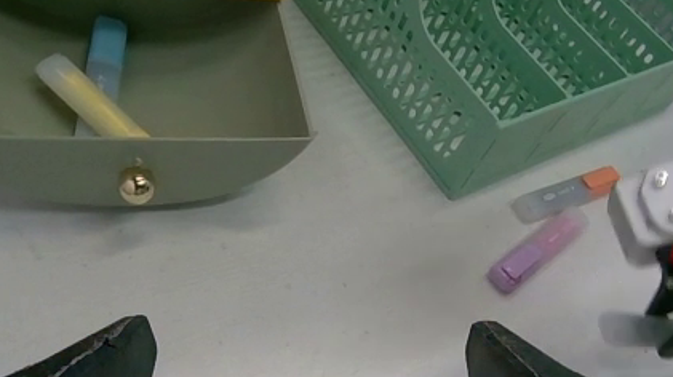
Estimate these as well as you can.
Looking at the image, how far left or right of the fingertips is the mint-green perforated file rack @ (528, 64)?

Right by 16.1 centimeters

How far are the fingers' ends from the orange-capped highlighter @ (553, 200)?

43.5 centimeters

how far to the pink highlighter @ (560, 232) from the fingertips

41.7 centimeters

